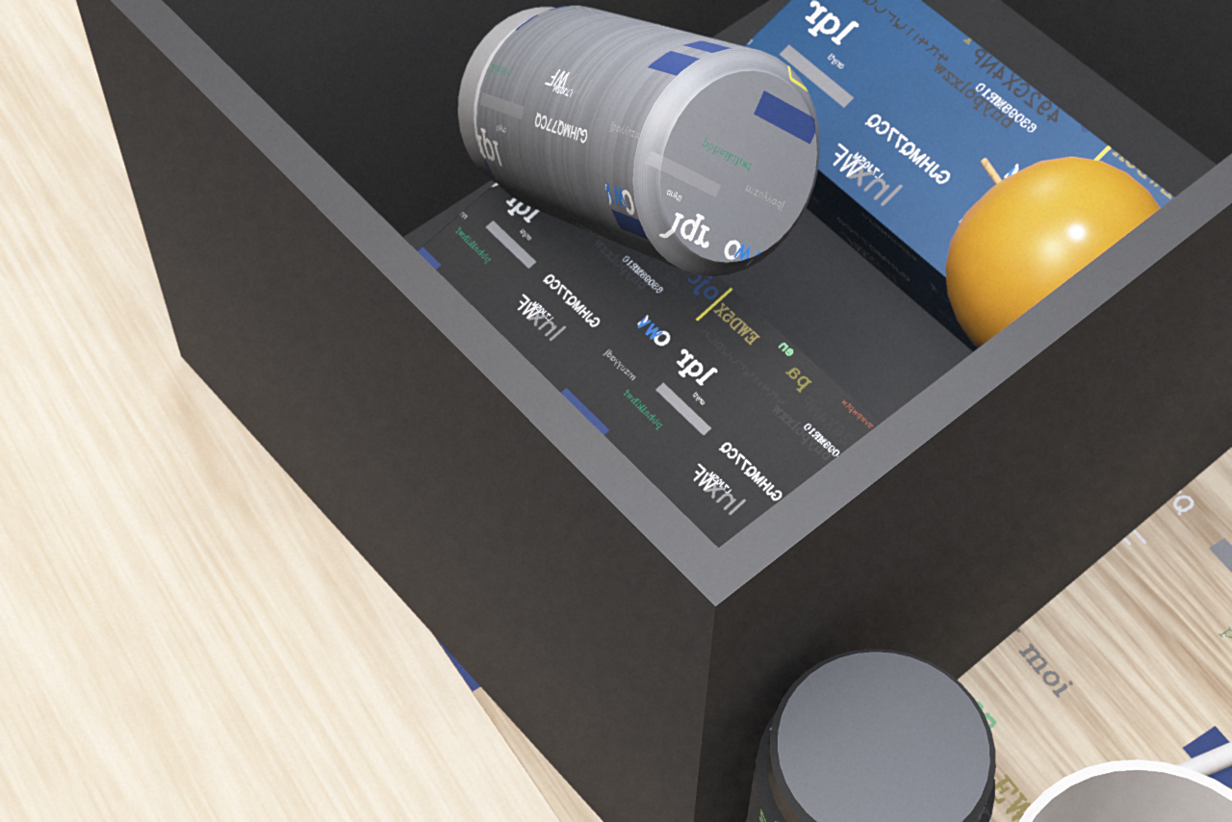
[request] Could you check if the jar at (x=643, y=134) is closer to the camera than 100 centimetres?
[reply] yes
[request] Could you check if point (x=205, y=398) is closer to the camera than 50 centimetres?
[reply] no
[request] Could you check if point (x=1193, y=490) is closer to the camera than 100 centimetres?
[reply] yes
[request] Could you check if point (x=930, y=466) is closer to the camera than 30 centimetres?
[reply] no
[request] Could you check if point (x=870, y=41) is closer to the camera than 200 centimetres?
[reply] yes
